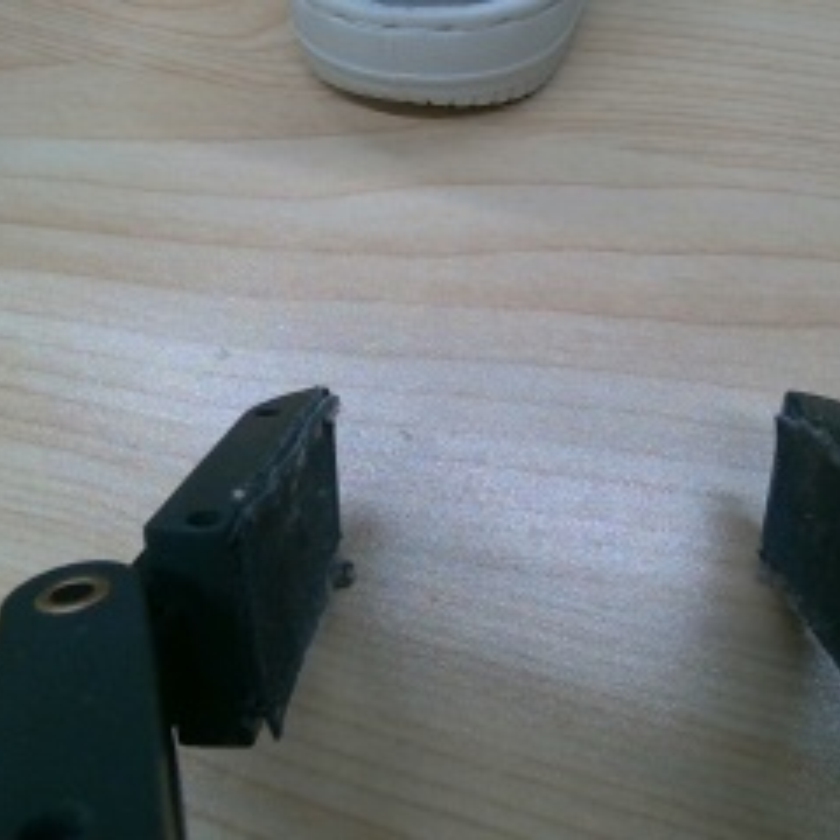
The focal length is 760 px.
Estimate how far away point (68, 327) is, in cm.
12.4
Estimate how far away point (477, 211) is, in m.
0.137
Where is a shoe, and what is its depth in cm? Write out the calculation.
Position in the image: (460, 54)
Edges: (306, 52), (565, 52)
Size in pixels = 565 - 306 = 259 px
True size ≈ 4.9 cm
Distance = focal length · true size / size in pixels = 760 · 4.9 / 259 = 14.4 cm
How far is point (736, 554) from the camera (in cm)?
10.6
